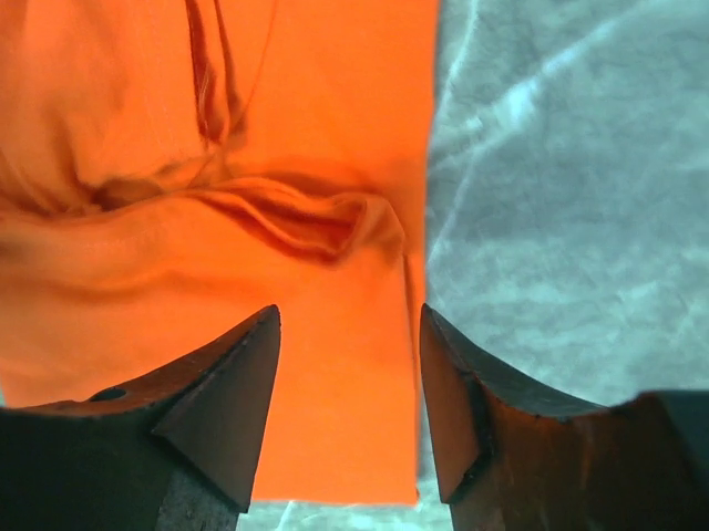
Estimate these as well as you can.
The left-right offset of the orange cloth seen at (213, 159) with respect to the end effector is 54 mm left.
Along the gripper's pointing direction, the orange cloth seen at (213, 159) lies ahead of the fingertips by 59 mm.
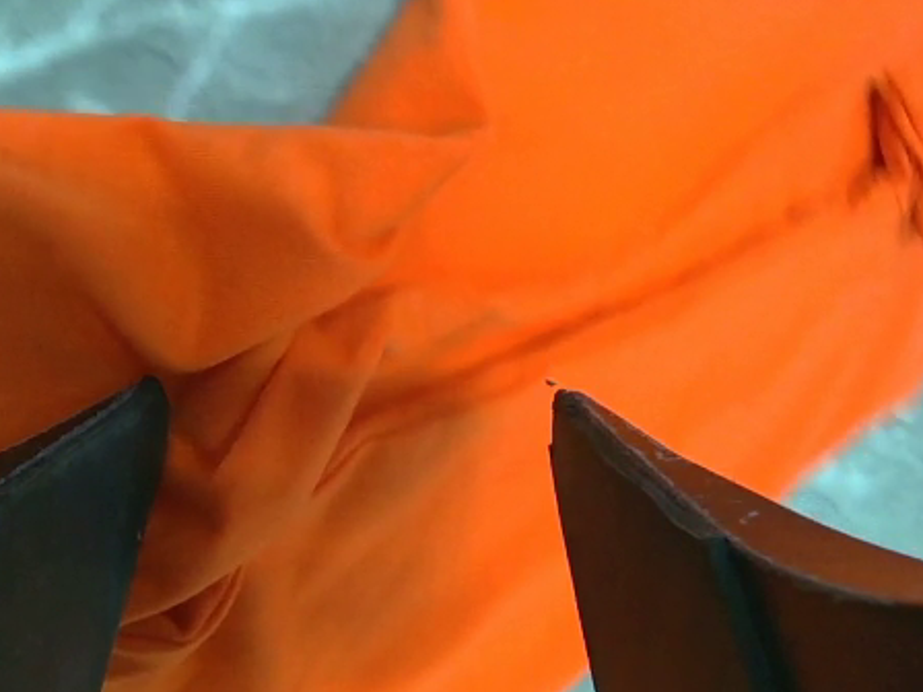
The left-right offset of the orange cloth seen at (643, 163) with respect to the end effector is 75 mm right.
Along the gripper's pointing direction, the orange cloth seen at (643, 163) lies ahead of the fingertips by 86 mm.
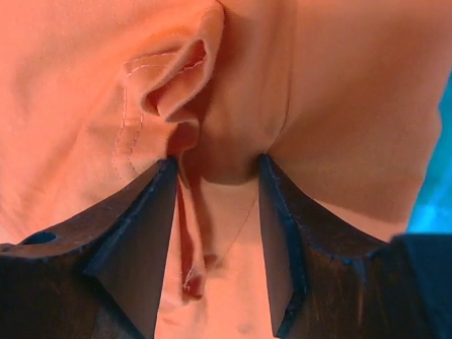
The left-right offset of the orange cloth seen at (98, 25) with respect to the end effector is 39 mm left.
Along the gripper's pointing direction, the orange cloth seen at (98, 25) lies ahead of the fingertips by 27 mm.
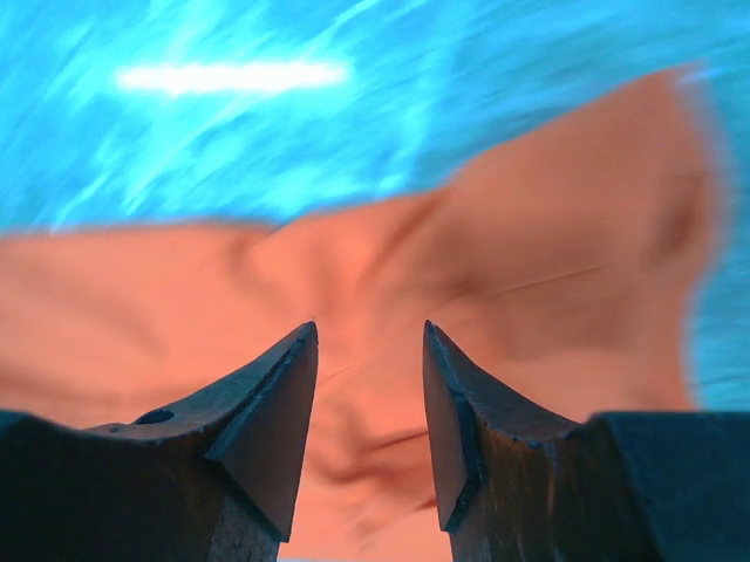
The left-right offset of the creased orange cloth seen at (556, 258) with respect to the end effector is 80 mm right.
Along the gripper's pointing direction, the creased orange cloth seen at (556, 258) lies ahead of the fingertips by 55 mm.
